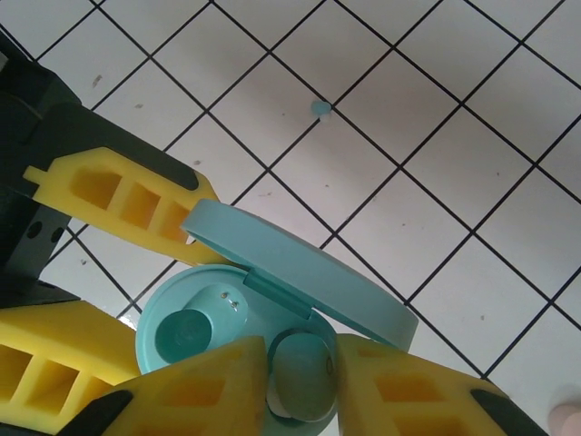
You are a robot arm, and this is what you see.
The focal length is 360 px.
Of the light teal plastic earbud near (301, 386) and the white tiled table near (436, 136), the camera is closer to the light teal plastic earbud.
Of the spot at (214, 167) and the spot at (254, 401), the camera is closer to the spot at (254, 401).
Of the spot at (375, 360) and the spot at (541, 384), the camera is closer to the spot at (375, 360).
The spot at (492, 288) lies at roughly 35.7 centimetres from the camera.
